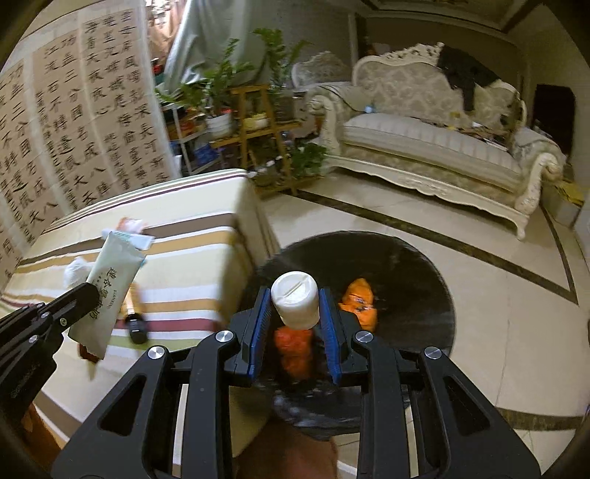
Tell me how far into the scene the pale tiled floor at <485, 285> sits, measured from the camera.
79.8 centimetres.
What's the depth to pixel <127, 226>?
26.8 centimetres.
What's the distance to pixel <125, 152> from the camera position?
80.3 centimetres.
Give me the depth of pixel <445, 330>.
20.3 centimetres.
Could you check which is nearer to the camera, pixel <320, 208> or pixel <260, 215>?
Pixel <260, 215>.
